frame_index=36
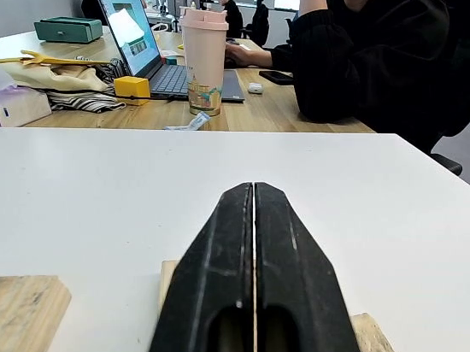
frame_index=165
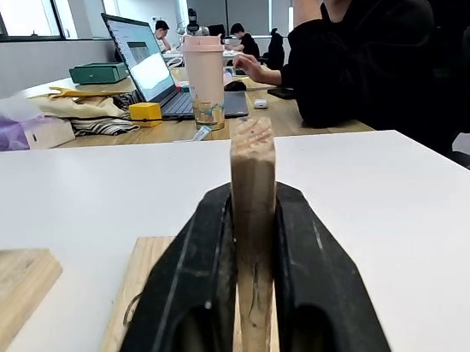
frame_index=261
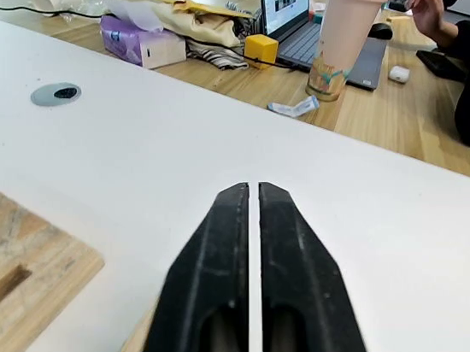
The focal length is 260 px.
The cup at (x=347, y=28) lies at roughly 0.386 metres from the camera.
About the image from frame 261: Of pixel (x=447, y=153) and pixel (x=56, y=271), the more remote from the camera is pixel (x=447, y=153).
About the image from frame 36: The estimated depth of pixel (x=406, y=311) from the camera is 0.195 metres.
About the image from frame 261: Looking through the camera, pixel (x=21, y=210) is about 0.214 metres away.
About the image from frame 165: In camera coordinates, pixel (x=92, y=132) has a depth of 0.557 metres.
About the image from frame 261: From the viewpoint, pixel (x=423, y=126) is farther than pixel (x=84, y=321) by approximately 0.256 metres.
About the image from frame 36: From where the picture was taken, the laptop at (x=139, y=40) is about 0.713 metres away.
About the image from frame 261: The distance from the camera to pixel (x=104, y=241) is 0.231 metres.
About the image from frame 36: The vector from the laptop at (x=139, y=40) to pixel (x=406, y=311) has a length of 0.796 metres.
